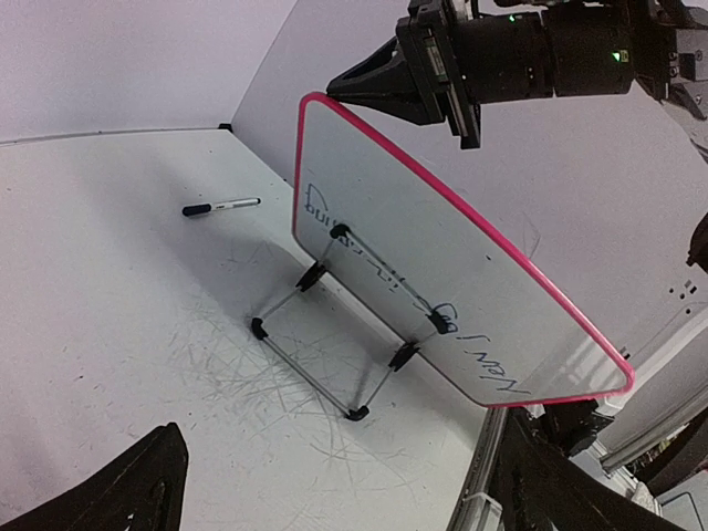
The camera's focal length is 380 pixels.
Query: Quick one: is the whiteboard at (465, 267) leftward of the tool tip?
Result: no
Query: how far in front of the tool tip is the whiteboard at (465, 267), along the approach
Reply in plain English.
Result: 20.4 cm forward.
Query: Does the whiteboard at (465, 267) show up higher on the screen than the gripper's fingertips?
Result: Yes.
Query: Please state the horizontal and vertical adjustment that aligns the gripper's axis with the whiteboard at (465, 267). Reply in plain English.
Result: The gripper should go 9.7 cm right and 4.7 cm down.
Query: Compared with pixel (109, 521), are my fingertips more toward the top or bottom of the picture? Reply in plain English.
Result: The fingertips are nearer the top of the picture than pixel (109, 521).
